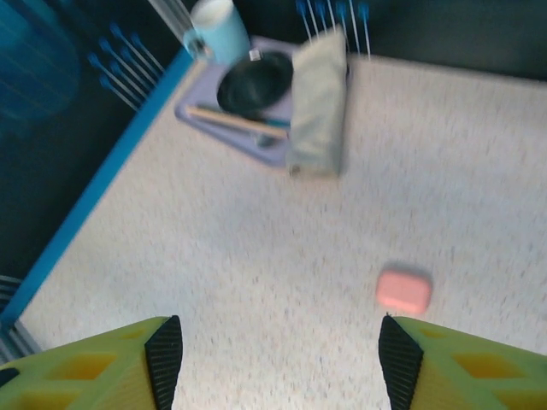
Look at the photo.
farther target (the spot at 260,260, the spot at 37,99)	spot at 37,99
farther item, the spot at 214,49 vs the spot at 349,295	spot at 214,49
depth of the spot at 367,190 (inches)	18.4
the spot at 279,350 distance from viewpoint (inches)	16.8
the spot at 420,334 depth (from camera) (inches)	3.0
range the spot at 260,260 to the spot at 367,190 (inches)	7.2
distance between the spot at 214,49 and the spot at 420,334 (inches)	26.2
